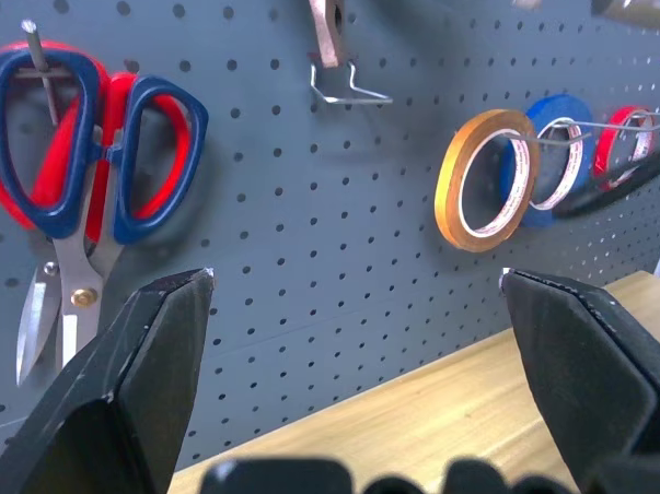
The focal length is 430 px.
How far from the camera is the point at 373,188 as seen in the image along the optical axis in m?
0.30

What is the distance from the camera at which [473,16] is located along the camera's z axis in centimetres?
28.4

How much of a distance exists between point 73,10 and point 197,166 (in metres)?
0.09

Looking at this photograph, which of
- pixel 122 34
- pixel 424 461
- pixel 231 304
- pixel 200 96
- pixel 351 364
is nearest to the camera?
pixel 122 34

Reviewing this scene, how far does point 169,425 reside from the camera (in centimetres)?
7.5

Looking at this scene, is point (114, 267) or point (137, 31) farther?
point (114, 267)

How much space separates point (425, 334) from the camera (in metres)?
0.39

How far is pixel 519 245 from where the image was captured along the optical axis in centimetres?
41.2

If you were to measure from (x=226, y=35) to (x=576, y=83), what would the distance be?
0.987 ft

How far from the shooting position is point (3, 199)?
0.17 meters

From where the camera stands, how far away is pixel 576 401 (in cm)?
7.7

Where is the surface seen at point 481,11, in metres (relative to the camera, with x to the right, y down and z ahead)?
(0.100, -0.157, 0.286)

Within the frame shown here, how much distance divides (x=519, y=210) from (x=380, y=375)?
0.599 feet

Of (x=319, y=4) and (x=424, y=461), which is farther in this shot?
(x=424, y=461)

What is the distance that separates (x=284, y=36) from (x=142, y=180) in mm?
105

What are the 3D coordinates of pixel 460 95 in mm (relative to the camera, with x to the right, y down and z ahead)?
(91, -107, 304)

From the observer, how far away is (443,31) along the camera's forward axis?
0.28 m
